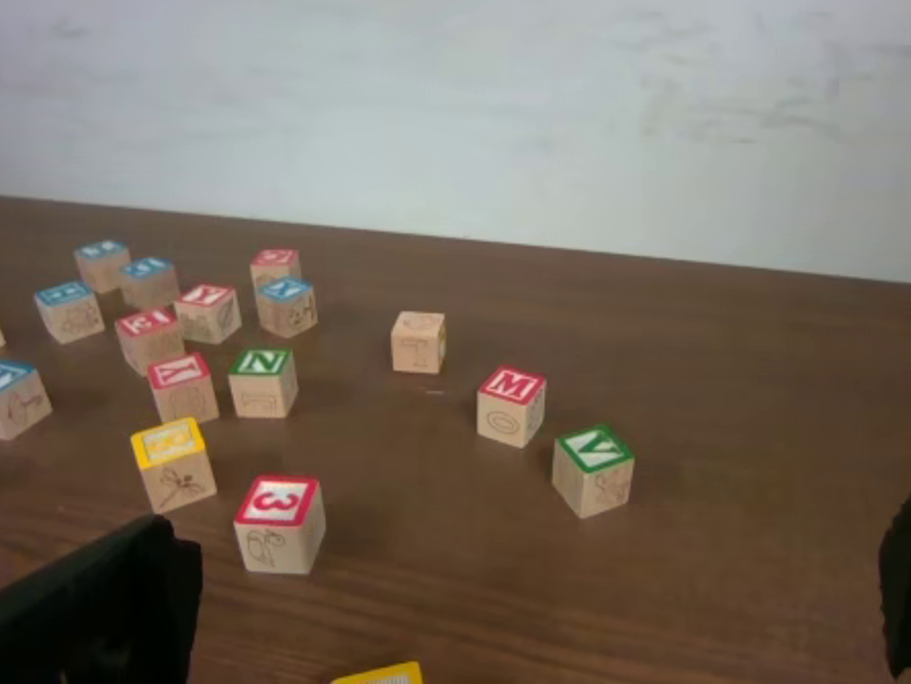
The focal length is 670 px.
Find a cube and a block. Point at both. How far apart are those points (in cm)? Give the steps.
Cube: at (281, 510), depth ≈ 29.2 cm
Block: at (1, 396), depth ≈ 36.4 cm
Offset across the image ≈ 18.5 cm
Depth offset = 36.4 - 29.2 = 7.2 cm
Distance = √(offset across the image² + depth offset²) = √(18.5² + 7.2²) = 19.9 cm
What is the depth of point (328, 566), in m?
0.30
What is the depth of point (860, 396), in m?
0.43
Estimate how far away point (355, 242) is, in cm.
63.1
